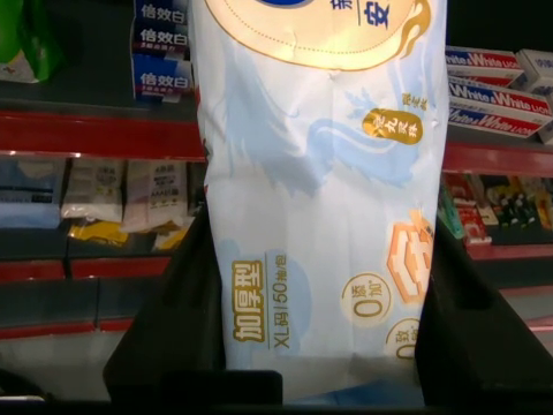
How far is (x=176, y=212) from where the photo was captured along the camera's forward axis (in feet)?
2.22

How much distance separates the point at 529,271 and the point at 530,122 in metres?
1.08

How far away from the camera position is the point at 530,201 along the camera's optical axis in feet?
3.35

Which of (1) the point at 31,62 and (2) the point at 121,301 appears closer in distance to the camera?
(1) the point at 31,62

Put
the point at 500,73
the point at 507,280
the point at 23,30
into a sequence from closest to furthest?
1. the point at 23,30
2. the point at 500,73
3. the point at 507,280

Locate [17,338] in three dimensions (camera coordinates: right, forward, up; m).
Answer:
(-0.690, 1.007, -0.349)

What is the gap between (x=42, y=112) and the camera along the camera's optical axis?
32.0cm

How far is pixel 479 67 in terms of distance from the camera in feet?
1.53

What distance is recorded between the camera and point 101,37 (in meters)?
0.37

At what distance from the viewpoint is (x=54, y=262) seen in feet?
2.20

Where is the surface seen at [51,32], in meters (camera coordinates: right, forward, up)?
(-0.193, 0.324, 0.149)

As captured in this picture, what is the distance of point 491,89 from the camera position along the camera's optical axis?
1.440 feet

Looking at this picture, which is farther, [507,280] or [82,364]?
[507,280]

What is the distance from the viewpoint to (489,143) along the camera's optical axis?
464 mm

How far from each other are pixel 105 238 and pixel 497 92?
0.65 meters

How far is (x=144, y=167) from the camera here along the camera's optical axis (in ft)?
2.38

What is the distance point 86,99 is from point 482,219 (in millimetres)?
926

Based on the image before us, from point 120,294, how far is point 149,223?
17.79 inches

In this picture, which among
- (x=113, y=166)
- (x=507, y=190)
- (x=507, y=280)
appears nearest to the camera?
(x=113, y=166)

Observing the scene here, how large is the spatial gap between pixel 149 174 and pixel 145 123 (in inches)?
15.35

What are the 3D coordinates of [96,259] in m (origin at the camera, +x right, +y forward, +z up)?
(-0.329, 0.688, -0.096)

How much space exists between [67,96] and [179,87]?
0.10m
